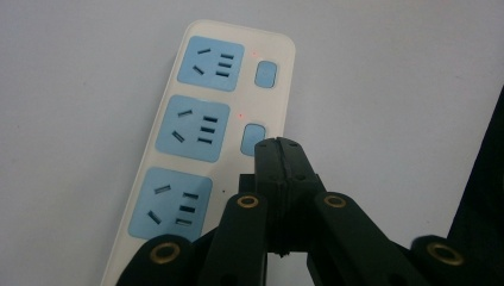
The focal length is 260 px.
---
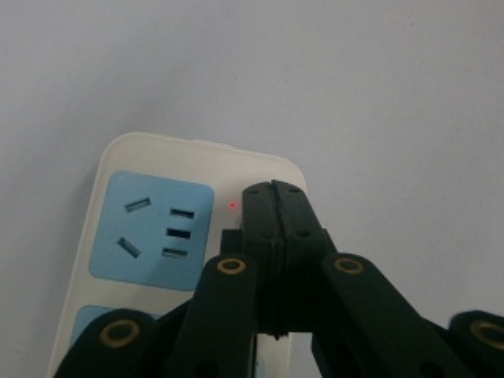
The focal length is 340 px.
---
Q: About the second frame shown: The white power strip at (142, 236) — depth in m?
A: 0.107 m.
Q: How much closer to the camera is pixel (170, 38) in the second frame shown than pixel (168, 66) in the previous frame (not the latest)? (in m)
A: 0.030 m.
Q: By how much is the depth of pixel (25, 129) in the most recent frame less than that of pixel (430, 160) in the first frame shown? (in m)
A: 0.037 m.
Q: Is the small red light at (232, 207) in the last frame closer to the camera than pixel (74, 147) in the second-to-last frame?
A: Yes.
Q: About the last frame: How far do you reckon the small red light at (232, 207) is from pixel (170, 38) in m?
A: 0.090 m.
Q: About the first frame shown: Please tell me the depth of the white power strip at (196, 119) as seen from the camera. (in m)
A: 0.142 m.
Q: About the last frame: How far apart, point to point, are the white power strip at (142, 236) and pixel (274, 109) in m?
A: 0.083 m.
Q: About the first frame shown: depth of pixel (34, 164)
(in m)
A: 0.159 m.
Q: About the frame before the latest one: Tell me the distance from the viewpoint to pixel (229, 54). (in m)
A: 0.157 m.
